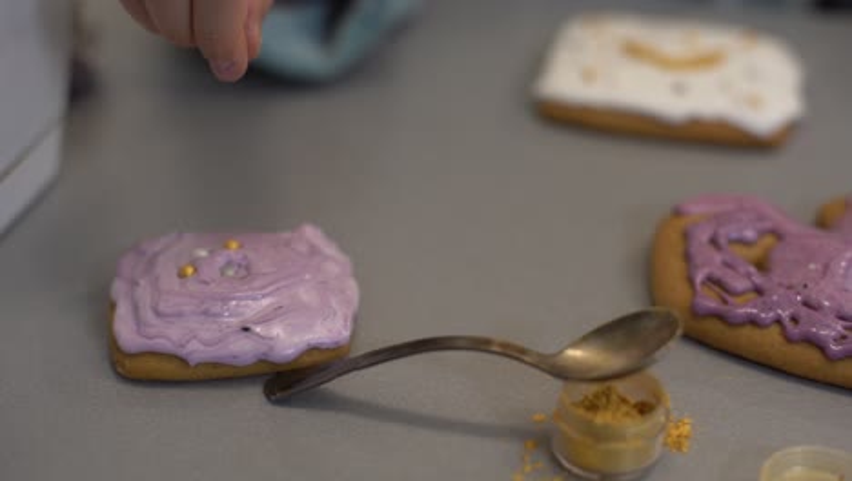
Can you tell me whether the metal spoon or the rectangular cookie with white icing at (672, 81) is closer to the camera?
The metal spoon
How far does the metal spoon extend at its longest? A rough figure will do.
Around 0.13 metres
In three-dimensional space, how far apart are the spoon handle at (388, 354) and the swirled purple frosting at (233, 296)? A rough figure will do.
Around 0.06 metres
